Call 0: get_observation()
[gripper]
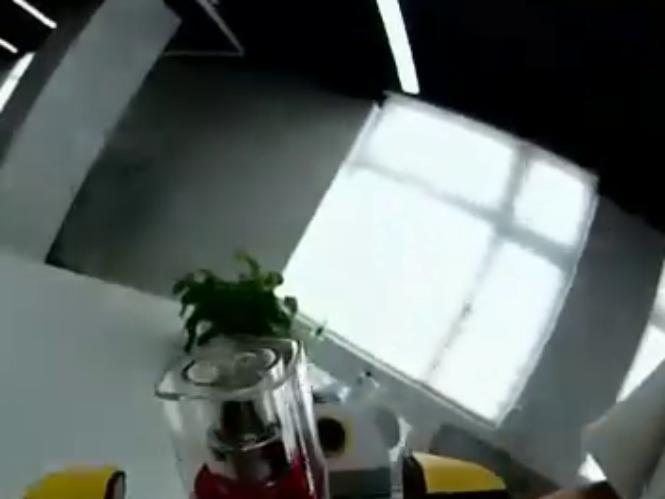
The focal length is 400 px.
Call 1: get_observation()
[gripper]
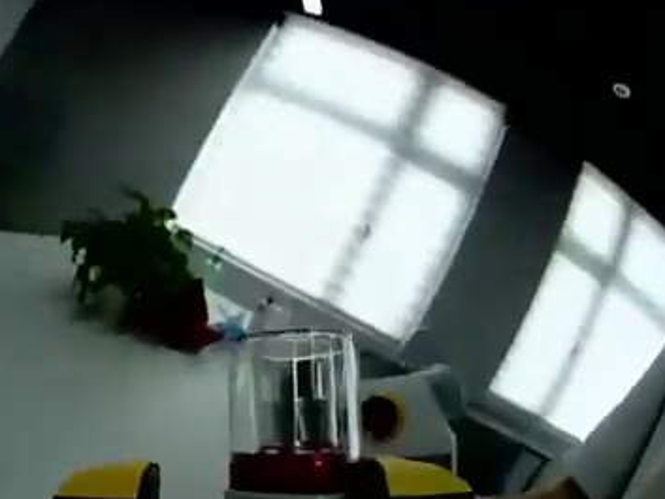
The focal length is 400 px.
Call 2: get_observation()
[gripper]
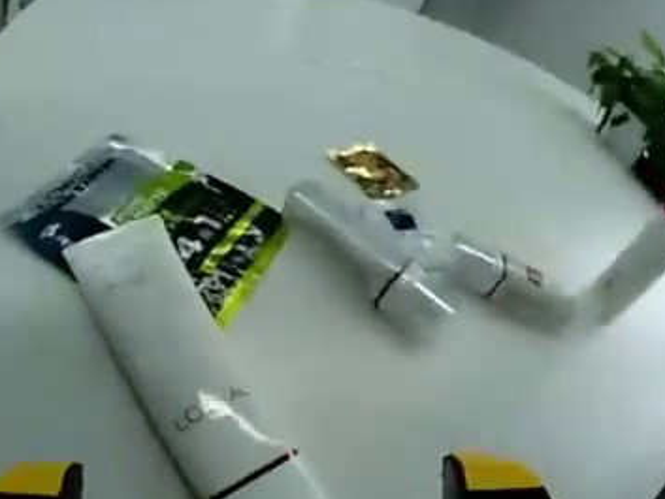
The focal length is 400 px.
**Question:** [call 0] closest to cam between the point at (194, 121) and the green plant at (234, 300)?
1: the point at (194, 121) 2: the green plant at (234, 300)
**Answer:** 2

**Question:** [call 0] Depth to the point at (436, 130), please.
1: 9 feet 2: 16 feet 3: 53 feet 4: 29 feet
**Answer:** 1

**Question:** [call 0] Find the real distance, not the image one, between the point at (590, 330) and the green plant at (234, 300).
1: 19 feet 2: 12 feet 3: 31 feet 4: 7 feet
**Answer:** 4

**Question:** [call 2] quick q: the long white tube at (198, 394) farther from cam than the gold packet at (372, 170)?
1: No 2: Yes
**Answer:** 1

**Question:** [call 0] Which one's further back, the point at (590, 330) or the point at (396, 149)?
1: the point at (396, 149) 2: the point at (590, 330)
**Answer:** 1

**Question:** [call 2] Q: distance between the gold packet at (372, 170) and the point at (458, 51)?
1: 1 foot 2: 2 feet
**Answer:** 2

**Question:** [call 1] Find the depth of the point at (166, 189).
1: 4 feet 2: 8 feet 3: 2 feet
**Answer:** 2

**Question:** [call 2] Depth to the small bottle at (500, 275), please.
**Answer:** 1 foot

